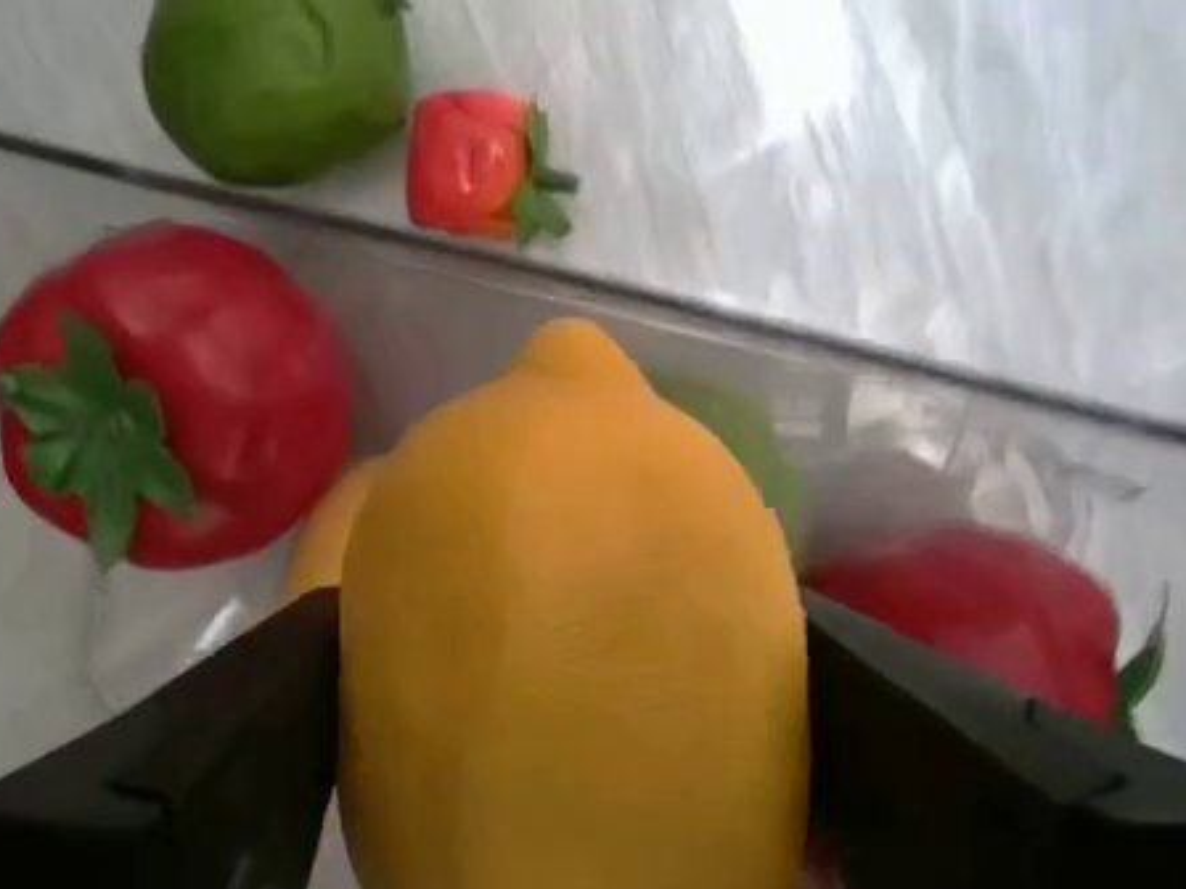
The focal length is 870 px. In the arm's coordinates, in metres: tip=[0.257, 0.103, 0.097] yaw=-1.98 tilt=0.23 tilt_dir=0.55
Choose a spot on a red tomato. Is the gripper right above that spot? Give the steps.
Red tomato: at (165, 384)
Where the gripper would land: (566, 630)
Error right in the picture ~ -0.071 m
Error up in the picture ~ 0.026 m
Picture right, in the arm's axes = (cos(yaw), sin(yaw)) = (cos(-1.98), sin(-1.98)) = (-0.398, -0.917)
Picture up, in the arm's axes = (-sin(yaw), cos(yaw)) = (0.917, -0.398)
Move = error right * picture right + error up * picture up = -0.071 * (-0.398, -0.917) + 0.026 * (0.917, -0.398) = (0.052, 0.055) m
Goal = tip + move = (0.257, 0.103) + (0.052, 0.055) = (0.309, 0.158) m
Distance to move = sqrt(0.052**2 + 0.055**2) = 0.076 m
Lined up (within 0.02 m)? 0.076 >= 0.02, so no
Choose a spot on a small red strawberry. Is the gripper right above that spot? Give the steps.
Small red strawberry: at (475, 165)
Where the gripper would land: (566, 630)
Error right in the picture ~ -0.025 m
Error up in the picture ~ 0.064 m
Picture right, in the arm's axes = (cos(yaw), sin(yaw)) = (cos(-1.98), sin(-1.98)) = (-0.398, -0.917)
Picture up, in the arm's axes = (-sin(yaw), cos(yaw)) = (0.917, -0.398)
Move = error right * picture right + error up * picture up = -0.025 * (-0.398, -0.917) + 0.064 * (0.917, -0.398) = (0.069, -0.003) m
Goal = tip + move = (0.257, 0.103) + (0.069, -0.003) = (0.326, 0.100) m
Distance to move = sqrt(0.069**2 + (-0.003)**2) = 0.069 m
Lined up (within 0.02 m)? 0.069 >= 0.02, so no
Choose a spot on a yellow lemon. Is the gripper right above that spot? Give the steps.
Yellow lemon: at (575, 665)
Where the gripper would land: (566, 630)
Error right in the picture ~ 0.004 m
Error up in the picture ~ 0.008 m, after correcting for the viewing angle (in raw pixels, the point is below the landing spot)
Picture right, in the arm's axes = (cos(yaw), sin(yaw)) = (cos(-1.98), sin(-1.98)) = (-0.398, -0.917)
Picture up, in the arm's axes = (-sin(yaw), cos(yaw)) = (0.917, -0.398)
Move = error right * picture right + error up * picture up = 0.004 * (-0.398, -0.917) + 0.008 * (0.917, -0.398) = (0.006, -0.007) m
Goal = tip + move = (0.257, 0.103) + (0.006, -0.007) = (0.263, 0.096) m
Distance to move = sqrt(0.006**2 + (-0.007)**2) = 0.009 m
Lined up (within 0.02 m)? 0.009 < 0.02, so yes
